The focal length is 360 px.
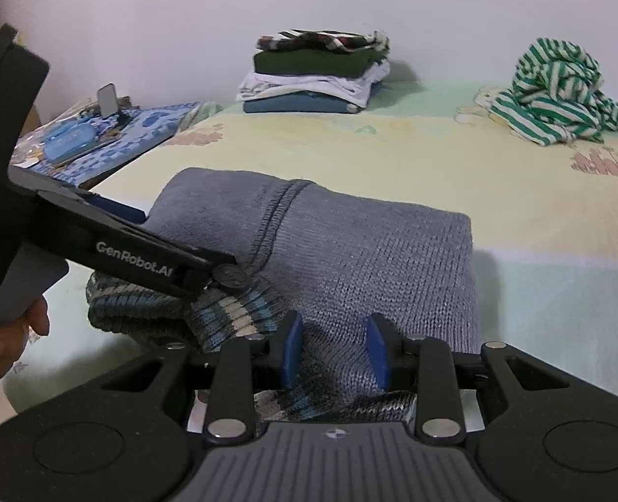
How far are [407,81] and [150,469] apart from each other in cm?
79.5

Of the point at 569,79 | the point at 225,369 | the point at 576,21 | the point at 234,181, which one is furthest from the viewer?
the point at 576,21

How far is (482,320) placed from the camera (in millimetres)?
200

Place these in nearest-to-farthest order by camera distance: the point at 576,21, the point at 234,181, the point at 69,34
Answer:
1. the point at 234,181
2. the point at 576,21
3. the point at 69,34

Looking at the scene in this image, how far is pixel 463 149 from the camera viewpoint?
403 mm

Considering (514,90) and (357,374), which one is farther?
(514,90)

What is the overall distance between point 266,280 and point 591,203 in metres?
0.31

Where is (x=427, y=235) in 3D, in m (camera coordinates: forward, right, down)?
(0.193, 0.065, -0.009)

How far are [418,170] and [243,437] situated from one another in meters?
0.36

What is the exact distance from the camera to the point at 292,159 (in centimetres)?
43.8

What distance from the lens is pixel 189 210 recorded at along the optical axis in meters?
0.25

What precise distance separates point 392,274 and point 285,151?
324mm

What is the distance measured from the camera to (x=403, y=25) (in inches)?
24.60

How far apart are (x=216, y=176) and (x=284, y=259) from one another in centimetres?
11.4

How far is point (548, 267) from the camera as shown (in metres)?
0.22

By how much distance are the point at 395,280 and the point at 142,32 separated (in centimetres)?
115.3

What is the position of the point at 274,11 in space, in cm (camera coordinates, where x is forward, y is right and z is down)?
(71.7, -9.1, -55.8)

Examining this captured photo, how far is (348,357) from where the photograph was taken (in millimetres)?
154

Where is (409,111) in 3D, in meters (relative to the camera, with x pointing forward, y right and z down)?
(0.542, 0.159, -0.224)

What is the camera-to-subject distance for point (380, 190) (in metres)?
0.35

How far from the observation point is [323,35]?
1.666 ft

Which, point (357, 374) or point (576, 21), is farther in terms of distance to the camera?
point (576, 21)

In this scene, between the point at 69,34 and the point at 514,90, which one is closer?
the point at 514,90
